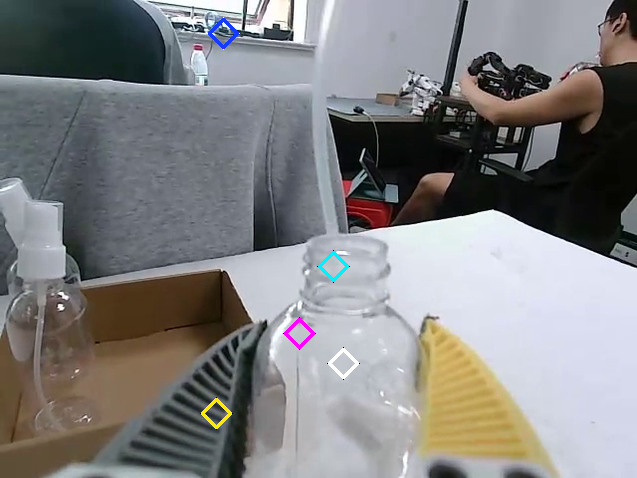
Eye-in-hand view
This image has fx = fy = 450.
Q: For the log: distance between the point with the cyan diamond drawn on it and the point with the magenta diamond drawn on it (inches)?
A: 0.7 inches or so.
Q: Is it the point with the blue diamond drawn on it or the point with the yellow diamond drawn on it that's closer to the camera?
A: Looks like the point with the yellow diamond drawn on it.
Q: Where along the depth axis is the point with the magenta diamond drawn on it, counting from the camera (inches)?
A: 4.0 inches, roughly.
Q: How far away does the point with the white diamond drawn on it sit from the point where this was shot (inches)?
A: About 3.8 inches from the camera.
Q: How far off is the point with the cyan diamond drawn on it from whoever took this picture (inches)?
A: Roughly 3.9 inches.
